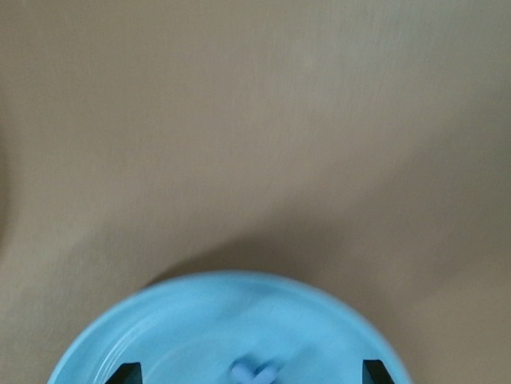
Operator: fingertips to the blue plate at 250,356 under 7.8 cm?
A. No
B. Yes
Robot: B
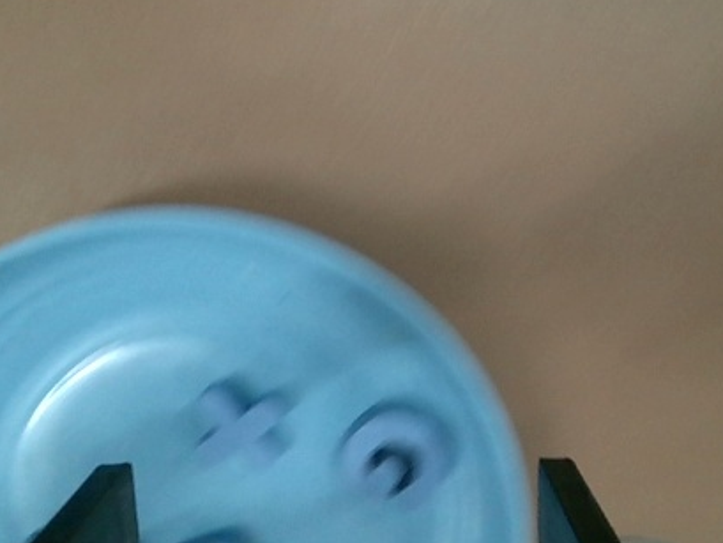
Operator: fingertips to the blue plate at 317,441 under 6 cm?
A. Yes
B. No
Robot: A
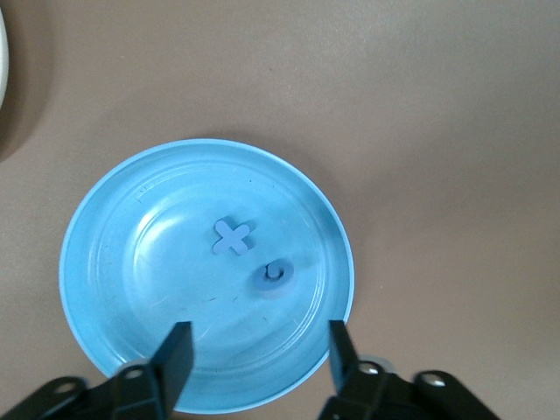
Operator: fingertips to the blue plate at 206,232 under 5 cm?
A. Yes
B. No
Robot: B
